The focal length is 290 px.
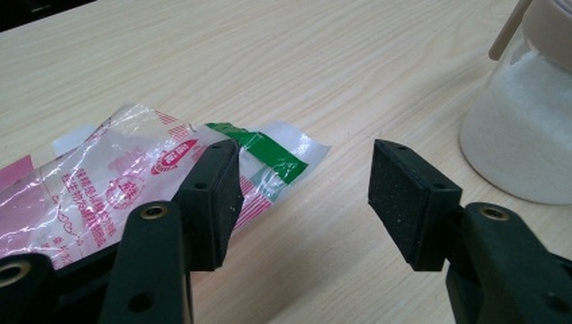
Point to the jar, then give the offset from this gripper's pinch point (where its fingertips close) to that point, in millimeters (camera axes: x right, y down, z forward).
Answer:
(518,127), offset (102, -19, 28)

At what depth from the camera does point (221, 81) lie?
9.75 inches

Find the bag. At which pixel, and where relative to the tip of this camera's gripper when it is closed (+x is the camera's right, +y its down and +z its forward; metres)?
(122,182), offset (-0.095, 0.009, 0.039)

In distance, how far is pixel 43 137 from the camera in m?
0.223

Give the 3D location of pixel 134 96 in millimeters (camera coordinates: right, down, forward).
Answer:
(-127, -55, 244)

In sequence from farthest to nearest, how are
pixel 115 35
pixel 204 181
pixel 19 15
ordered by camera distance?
pixel 19 15, pixel 115 35, pixel 204 181

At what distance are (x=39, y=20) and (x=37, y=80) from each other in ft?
0.426

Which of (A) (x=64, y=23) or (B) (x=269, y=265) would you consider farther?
(A) (x=64, y=23)

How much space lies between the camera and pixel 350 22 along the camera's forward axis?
29.1 centimetres

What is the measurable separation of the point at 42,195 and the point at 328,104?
181 mm

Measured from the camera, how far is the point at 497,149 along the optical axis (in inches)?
6.14

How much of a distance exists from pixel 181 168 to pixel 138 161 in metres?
0.029

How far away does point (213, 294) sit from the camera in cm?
14.6

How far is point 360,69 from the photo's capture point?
24.4cm

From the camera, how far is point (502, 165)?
15.7 centimetres

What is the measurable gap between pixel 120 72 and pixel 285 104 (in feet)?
0.531

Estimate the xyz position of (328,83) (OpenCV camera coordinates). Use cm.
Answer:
(3.4, -6.4, 23.7)

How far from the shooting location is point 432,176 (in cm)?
8.1

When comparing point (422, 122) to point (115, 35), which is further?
point (115, 35)
